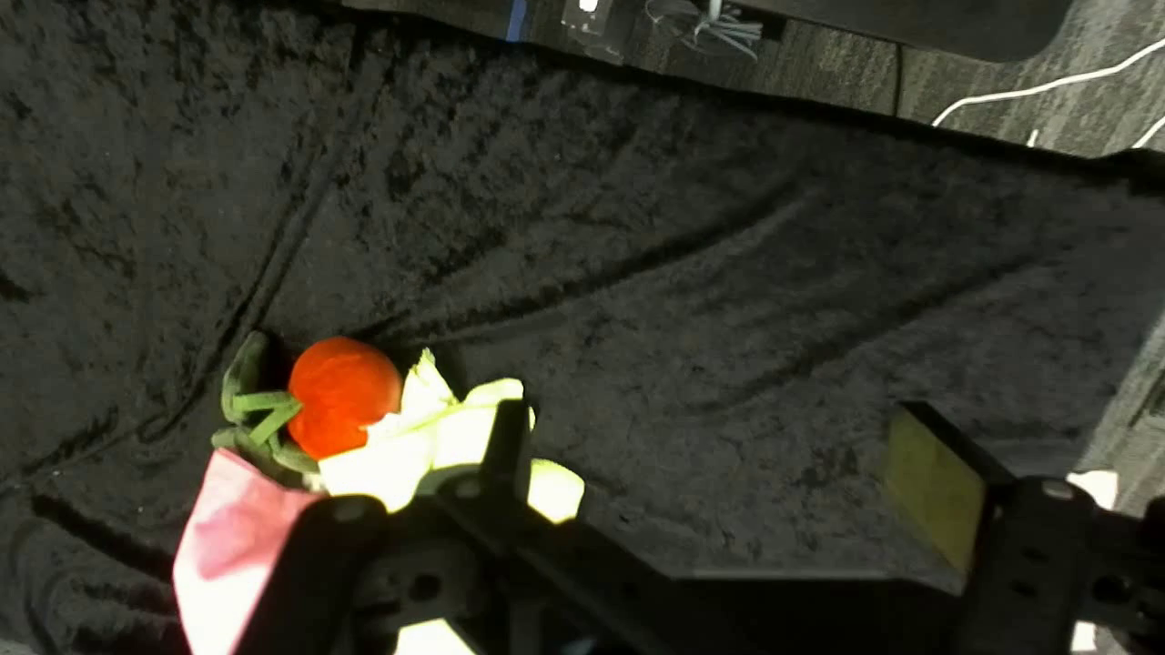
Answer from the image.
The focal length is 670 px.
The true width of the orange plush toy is seventy-seven millimetres.
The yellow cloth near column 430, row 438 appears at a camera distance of four hundred thirty-four millimetres.
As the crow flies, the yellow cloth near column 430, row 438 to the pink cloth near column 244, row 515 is one hundred thirty-four millimetres.
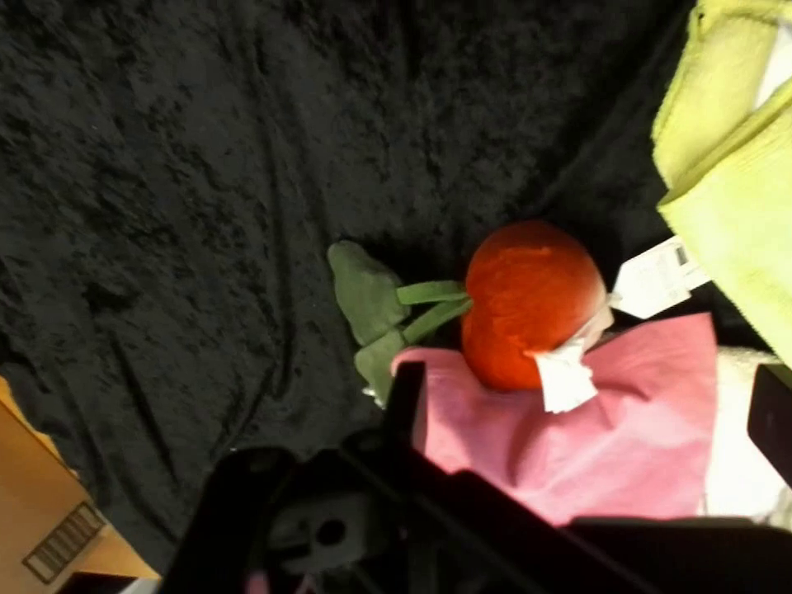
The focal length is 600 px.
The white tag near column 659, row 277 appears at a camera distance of three hundred one millimetres.
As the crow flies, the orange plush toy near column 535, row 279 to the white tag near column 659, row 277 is seventy-four millimetres.
